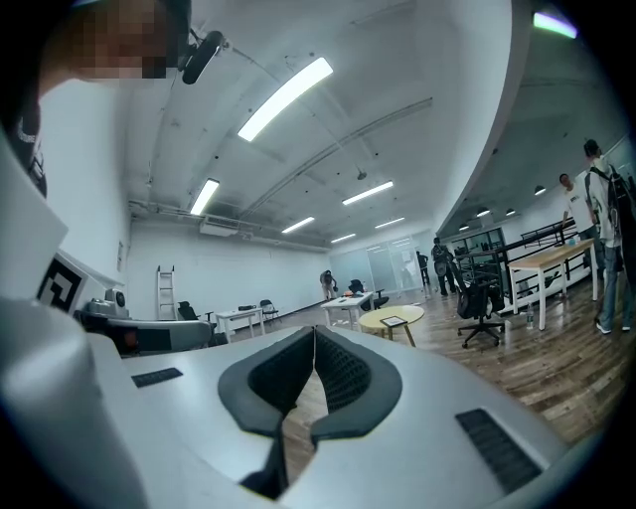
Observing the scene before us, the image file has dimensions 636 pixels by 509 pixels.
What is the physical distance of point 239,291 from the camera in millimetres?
4255

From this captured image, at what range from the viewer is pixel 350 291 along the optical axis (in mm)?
2731

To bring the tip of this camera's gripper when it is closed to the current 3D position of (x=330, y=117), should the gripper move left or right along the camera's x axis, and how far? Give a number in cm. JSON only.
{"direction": "right", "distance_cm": 23.8}

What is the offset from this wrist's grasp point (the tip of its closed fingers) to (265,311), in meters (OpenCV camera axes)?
(-1.639, 1.930, 4.567)

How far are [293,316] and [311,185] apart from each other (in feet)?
14.07

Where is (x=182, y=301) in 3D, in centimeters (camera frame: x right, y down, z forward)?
(-334.8, 125.5, 295.8)

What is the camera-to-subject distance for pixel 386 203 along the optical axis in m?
5.64

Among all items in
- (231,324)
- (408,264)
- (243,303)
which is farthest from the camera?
(408,264)

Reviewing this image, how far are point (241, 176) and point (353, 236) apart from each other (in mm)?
5071

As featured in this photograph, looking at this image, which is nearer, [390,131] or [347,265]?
[390,131]

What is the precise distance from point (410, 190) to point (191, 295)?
764.8 centimetres

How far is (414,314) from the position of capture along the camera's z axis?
109.8cm

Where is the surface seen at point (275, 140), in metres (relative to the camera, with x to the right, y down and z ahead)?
(-0.662, -1.858, 2.138)

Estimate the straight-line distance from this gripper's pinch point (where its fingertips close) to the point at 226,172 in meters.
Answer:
3.40

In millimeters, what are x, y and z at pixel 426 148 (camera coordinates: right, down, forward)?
(2707, -2515, 2736)

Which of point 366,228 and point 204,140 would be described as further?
point 366,228

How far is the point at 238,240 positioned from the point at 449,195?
238.14 inches

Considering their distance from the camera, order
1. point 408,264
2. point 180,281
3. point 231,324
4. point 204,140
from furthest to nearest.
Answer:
point 408,264
point 231,324
point 180,281
point 204,140

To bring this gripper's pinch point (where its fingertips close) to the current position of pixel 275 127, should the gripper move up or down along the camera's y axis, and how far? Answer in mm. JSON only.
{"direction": "up", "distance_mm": 1969}

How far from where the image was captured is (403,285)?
5618mm

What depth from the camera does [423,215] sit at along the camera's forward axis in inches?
214.66

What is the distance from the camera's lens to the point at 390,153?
2.97 metres

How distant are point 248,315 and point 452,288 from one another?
537.1 cm

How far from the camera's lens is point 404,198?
532.0 centimetres

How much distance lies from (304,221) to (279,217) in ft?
5.62

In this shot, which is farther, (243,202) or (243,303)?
(243,303)

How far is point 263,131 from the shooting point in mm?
1911
